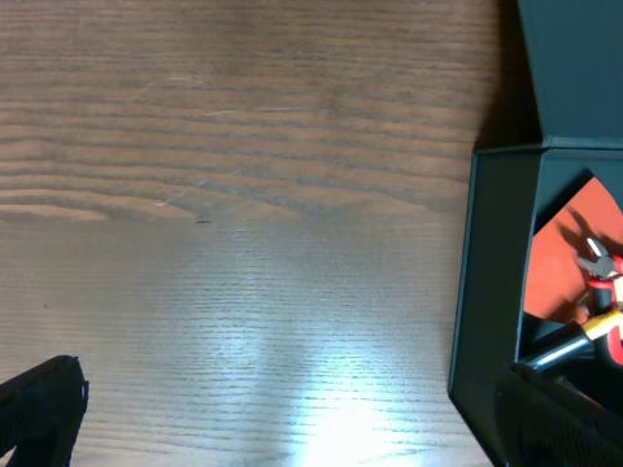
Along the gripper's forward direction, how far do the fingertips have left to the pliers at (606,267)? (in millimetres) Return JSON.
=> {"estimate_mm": 152}
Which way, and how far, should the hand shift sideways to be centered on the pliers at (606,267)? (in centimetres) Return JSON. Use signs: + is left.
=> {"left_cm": -19.5}
